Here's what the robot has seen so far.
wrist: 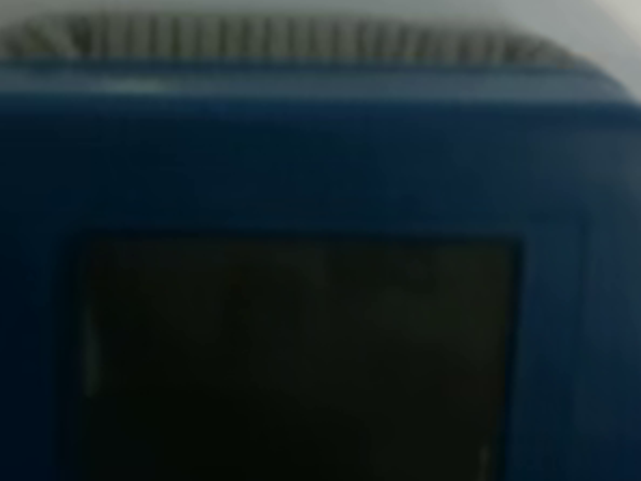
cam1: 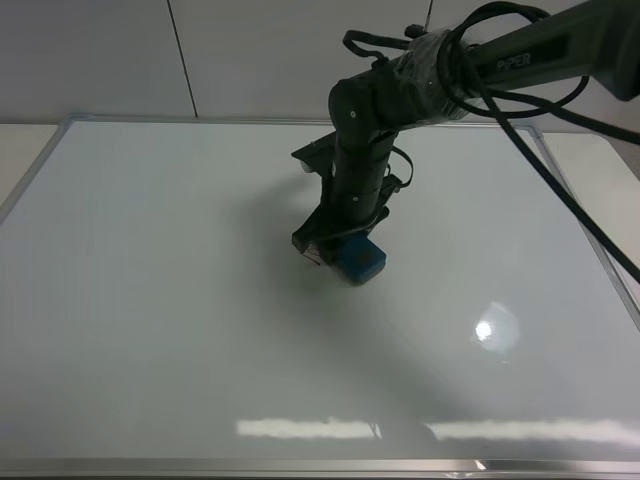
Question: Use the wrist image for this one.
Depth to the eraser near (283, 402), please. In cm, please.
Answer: 9.4

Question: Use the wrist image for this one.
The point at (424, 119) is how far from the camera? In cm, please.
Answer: 9.1

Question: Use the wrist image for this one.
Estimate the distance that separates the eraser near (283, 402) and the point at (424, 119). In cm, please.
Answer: 2.2

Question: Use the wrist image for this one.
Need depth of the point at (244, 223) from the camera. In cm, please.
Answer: 9.1

